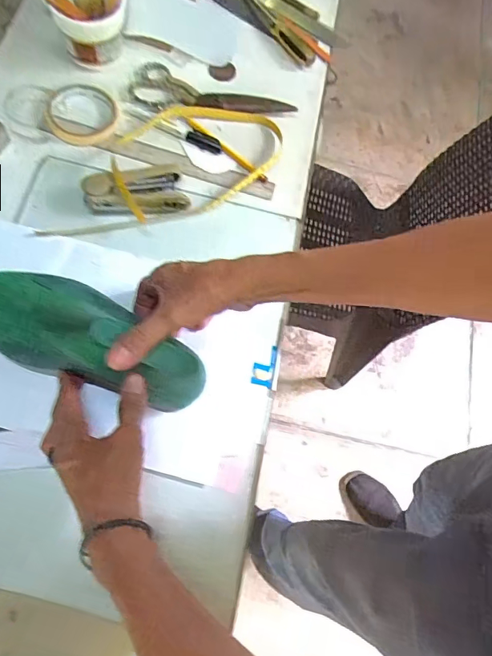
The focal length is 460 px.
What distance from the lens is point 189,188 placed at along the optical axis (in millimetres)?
566

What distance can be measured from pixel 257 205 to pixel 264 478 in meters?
0.784

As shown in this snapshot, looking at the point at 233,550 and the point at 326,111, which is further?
the point at 326,111

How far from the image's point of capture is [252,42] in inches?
25.45

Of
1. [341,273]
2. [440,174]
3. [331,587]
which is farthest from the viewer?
[440,174]

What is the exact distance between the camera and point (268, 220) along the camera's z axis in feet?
1.902

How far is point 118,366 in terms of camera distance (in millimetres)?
392

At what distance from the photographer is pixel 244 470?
48.1 centimetres

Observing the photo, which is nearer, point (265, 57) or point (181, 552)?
point (181, 552)

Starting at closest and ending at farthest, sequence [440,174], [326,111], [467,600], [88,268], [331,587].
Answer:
1. [467,600]
2. [88,268]
3. [331,587]
4. [440,174]
5. [326,111]

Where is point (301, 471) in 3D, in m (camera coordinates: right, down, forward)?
(0.144, 0.369, 1.180)

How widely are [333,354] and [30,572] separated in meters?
0.942

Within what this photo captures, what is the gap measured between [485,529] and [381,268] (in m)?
0.307

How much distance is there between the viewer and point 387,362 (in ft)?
4.232

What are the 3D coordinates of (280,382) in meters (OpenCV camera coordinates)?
(0.095, 0.147, 1.242)

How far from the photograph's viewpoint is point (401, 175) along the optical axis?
59.88 inches

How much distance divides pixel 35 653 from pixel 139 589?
7.33 inches

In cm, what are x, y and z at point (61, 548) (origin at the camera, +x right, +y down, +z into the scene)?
(-19.7, 23.6, 48.9)

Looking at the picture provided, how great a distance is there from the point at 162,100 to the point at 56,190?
0.184m

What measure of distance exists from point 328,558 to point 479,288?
0.432 metres

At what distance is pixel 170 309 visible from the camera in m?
0.389

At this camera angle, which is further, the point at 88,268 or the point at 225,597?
the point at 88,268

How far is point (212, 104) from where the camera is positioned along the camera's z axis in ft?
1.964
